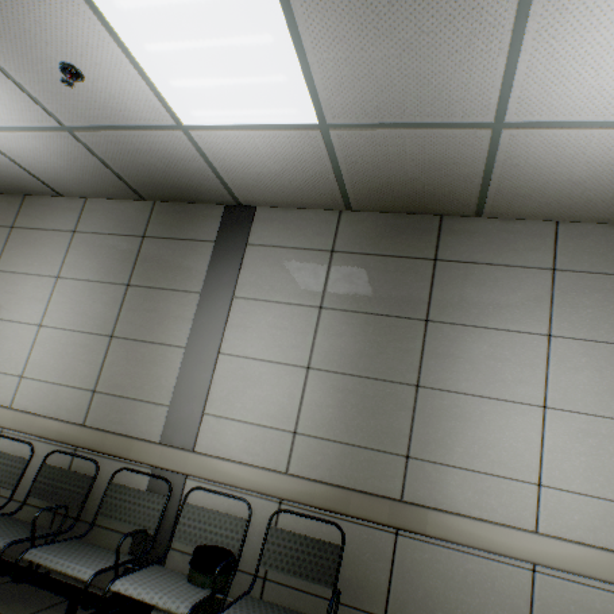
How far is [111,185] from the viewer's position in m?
4.04

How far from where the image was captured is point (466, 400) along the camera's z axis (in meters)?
2.91

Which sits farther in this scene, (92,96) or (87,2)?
(92,96)

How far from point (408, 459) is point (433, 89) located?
7.36 ft

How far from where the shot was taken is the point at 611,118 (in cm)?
218

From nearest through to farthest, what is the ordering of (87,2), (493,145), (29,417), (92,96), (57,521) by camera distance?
(87,2) → (493,145) → (92,96) → (57,521) → (29,417)

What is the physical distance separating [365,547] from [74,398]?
2.67 meters

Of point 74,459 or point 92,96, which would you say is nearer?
point 92,96

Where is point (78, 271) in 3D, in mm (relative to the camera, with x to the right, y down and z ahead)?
(-2164, -325, 4159)

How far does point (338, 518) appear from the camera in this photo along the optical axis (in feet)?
9.42

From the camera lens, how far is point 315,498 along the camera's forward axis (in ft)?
9.52

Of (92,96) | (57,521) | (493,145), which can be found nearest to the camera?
(493,145)

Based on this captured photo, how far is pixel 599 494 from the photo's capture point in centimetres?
254

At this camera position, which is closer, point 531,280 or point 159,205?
point 531,280

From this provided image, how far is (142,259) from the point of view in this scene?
4.01 metres

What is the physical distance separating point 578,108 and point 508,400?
1747mm

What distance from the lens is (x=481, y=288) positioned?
3.13 metres

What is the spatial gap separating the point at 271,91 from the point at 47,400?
3171 millimetres

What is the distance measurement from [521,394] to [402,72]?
82.5 inches

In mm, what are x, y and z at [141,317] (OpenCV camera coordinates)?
(-1451, 102, 3811)

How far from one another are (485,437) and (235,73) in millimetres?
2688

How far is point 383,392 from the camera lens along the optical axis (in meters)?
3.06

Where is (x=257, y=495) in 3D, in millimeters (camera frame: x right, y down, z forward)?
(-356, 1360, 3059)
